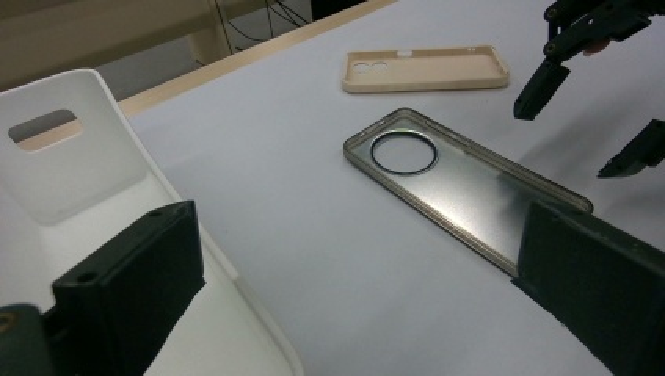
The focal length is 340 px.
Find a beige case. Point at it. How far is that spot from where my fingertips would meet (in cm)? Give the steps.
Where the fingertips would meet: pixel (361, 210), depth ≈ 11.4 cm
Beige case: pixel (458, 68), depth ≈ 37.5 cm
Ahead = object depth − fingertip depth = 37.5 − 11.4 = 26.1 cm
Right of the fingertips ≈ 13.0 cm
Down from the fingertips ≈ -14.0 cm
Straight-line distance = √(ahead² + right² + down²) = √(26.1² + 13.0² + (-14.0)²) = 32.3 cm
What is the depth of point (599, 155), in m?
0.266
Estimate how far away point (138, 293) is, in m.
0.065
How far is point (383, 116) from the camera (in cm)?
32.7
